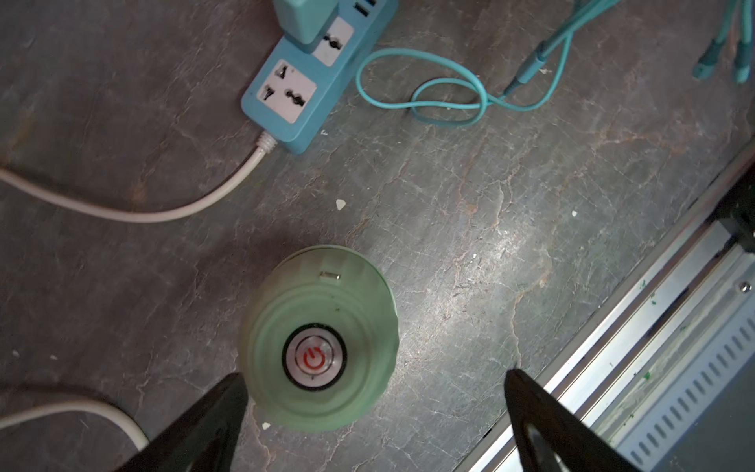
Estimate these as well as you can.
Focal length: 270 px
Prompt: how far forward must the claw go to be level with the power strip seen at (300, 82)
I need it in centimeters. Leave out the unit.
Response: 16.5

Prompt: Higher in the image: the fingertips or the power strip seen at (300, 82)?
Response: the power strip seen at (300, 82)

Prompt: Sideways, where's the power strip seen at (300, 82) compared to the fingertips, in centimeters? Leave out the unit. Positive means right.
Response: -5.6

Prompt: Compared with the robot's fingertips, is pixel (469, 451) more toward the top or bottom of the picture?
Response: bottom

